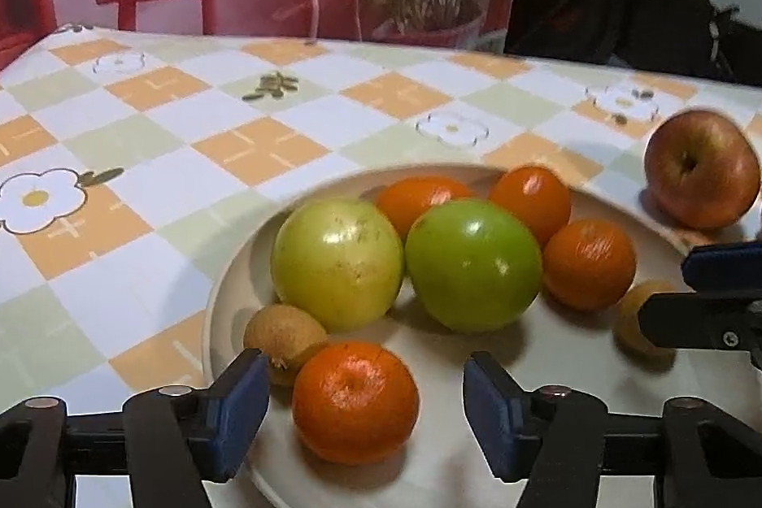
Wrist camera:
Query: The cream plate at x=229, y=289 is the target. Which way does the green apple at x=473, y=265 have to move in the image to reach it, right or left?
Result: left
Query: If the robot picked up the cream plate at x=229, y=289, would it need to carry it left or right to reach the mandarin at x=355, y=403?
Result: right
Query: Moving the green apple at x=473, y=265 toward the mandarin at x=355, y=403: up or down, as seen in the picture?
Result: down
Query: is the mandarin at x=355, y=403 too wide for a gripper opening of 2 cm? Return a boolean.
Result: true
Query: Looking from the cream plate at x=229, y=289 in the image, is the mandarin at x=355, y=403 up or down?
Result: down
